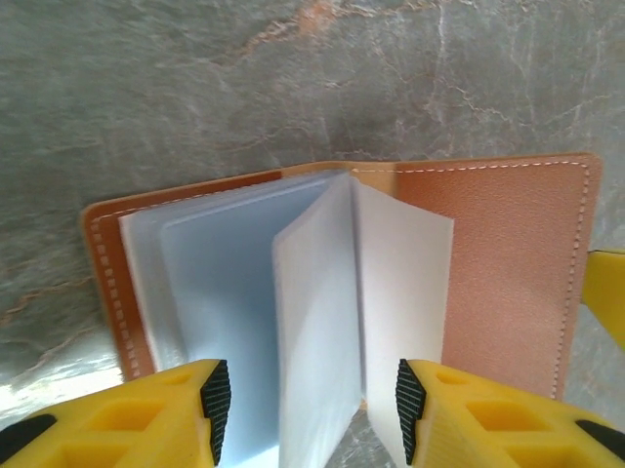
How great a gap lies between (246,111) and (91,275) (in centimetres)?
6.3

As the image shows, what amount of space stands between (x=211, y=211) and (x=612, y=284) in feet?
0.45

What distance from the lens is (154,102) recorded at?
0.328ft

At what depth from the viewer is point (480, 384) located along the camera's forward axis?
75mm

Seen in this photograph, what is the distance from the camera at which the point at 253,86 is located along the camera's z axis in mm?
114

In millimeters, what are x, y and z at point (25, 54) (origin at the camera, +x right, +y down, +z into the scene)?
(-62, -40, 84)

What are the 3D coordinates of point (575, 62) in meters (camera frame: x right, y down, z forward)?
(0.154, -0.099, 0.219)

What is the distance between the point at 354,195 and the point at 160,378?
3.09 inches

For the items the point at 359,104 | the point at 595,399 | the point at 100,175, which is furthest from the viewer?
the point at 595,399

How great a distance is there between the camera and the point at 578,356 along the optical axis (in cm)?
33.1

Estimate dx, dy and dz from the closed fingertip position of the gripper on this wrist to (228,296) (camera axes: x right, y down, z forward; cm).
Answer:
(-2.4, -1.7, 1.9)

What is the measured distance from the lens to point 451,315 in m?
0.14

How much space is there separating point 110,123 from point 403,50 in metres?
0.11

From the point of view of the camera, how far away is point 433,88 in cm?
15.8

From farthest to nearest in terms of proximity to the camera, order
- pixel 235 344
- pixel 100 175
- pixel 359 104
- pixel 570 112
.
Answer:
1. pixel 570 112
2. pixel 359 104
3. pixel 235 344
4. pixel 100 175

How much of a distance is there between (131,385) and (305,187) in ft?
0.23

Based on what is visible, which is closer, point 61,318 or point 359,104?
point 61,318

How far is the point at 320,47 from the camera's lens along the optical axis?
12.4 centimetres

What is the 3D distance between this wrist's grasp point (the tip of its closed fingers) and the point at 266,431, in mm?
59

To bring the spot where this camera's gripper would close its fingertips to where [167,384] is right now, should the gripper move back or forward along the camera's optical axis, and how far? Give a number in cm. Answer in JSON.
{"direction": "back", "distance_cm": 1.8}

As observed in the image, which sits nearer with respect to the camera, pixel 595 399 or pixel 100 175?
pixel 100 175

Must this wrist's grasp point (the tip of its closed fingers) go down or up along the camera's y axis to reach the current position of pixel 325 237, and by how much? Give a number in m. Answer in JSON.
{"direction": "up", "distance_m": 0.034}

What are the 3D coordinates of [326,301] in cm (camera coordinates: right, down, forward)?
(0.6, 2.1, 12.0)

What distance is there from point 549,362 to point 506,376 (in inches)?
0.59

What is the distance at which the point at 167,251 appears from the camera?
0.10m

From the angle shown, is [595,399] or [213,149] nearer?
[213,149]

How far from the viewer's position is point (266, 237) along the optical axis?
0.11 metres
